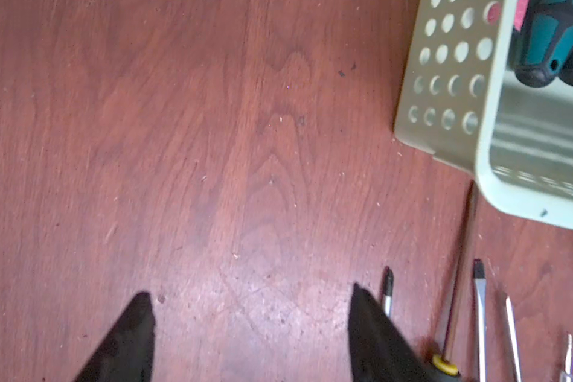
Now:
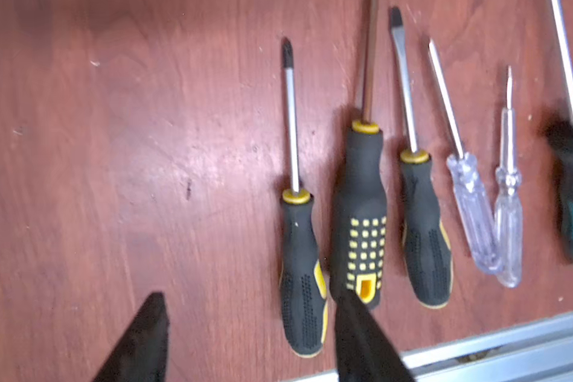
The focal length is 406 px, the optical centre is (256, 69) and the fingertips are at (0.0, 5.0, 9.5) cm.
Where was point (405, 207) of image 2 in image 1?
out of view
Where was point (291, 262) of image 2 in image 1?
out of view
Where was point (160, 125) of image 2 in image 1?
[272, 320]
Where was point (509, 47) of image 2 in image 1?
[569, 315]
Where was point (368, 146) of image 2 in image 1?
out of view
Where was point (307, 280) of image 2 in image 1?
out of view
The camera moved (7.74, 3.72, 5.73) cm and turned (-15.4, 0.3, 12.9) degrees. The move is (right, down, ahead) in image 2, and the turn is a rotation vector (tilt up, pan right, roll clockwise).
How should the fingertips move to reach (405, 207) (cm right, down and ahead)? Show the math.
Same point in image 1: out of view, so can't triangulate
Estimated depth ≈ 22.4 cm
Right of the camera ≈ 8.2 cm
Down from the camera ≈ 7.1 cm
Offset = (right, down, depth) − fingertips = (8.2, 7.1, 22.4) − (0.0, 5.0, 9.5) = (8.2, 2.1, 12.9) cm
Between the fingers? no
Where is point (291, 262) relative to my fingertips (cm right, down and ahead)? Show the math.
Same point in image 1: out of view, so can't triangulate
Estimated depth ≈ 21.2 cm
Right of the camera ≈ 1.8 cm
Down from the camera ≈ 9.4 cm
Offset = (right, down, depth) − fingertips = (1.8, 9.4, 21.2) − (0.0, 5.0, 9.5) = (1.8, 4.4, 11.7) cm
Between the fingers? no
